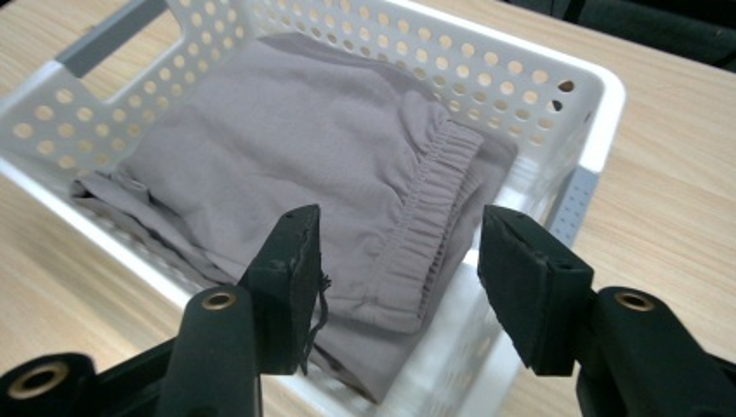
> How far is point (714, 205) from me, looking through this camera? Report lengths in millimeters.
248 mm
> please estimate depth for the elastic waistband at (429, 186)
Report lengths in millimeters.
228 mm
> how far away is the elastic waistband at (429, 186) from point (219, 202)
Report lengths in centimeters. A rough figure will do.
13 cm
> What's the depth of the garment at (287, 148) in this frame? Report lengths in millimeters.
254 mm
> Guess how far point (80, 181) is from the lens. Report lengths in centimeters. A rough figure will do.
22 cm
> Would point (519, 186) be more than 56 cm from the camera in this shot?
no
